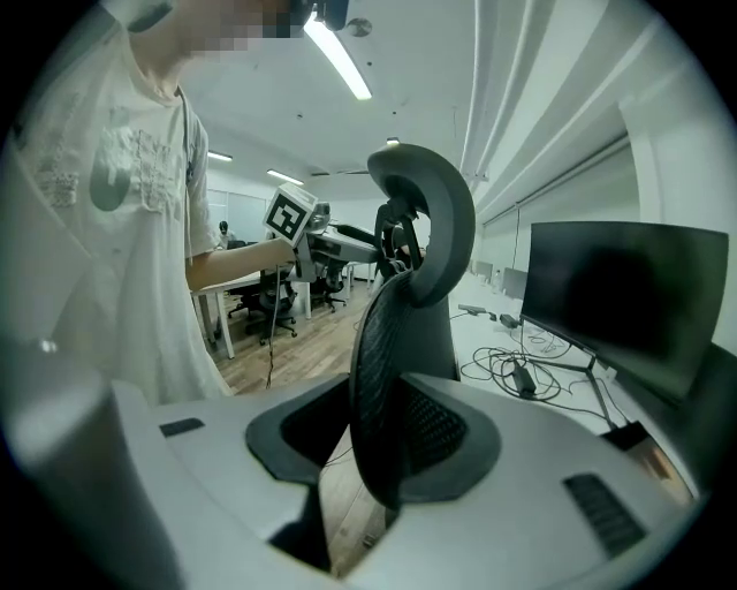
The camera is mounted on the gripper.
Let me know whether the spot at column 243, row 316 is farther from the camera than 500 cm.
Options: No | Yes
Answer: No
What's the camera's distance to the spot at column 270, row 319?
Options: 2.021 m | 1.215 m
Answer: 2.021 m
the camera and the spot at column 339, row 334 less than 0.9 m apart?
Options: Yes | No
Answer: No
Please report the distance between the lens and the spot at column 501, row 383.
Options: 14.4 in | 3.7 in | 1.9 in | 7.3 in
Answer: 14.4 in
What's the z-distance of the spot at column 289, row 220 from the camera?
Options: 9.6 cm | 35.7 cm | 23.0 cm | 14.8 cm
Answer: 23.0 cm
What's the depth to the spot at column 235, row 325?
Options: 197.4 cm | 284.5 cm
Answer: 197.4 cm
